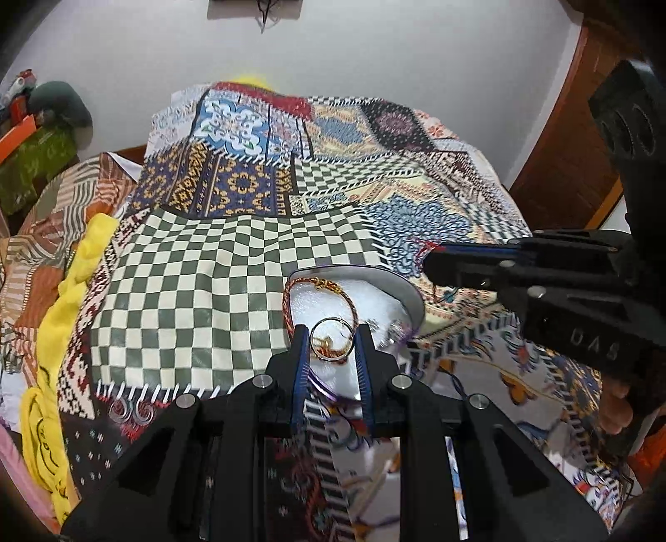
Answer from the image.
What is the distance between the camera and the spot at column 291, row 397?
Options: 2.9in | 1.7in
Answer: 2.9in
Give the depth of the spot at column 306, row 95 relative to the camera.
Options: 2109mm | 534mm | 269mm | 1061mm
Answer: 1061mm
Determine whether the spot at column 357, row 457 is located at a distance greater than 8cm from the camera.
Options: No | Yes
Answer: Yes
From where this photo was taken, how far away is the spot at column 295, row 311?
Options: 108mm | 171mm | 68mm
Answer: 171mm
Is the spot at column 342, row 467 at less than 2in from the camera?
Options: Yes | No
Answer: No
